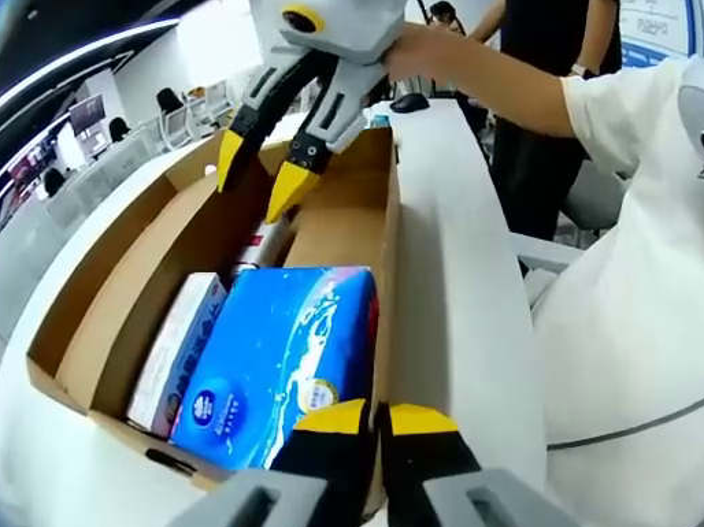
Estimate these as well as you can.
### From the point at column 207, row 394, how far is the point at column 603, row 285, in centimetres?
29.7 cm

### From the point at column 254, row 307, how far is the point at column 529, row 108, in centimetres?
32.4 cm

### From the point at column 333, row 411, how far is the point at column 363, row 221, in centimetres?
21.4 cm

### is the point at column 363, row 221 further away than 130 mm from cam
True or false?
true

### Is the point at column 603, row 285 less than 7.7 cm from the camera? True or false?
false

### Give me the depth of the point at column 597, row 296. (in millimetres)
172 mm

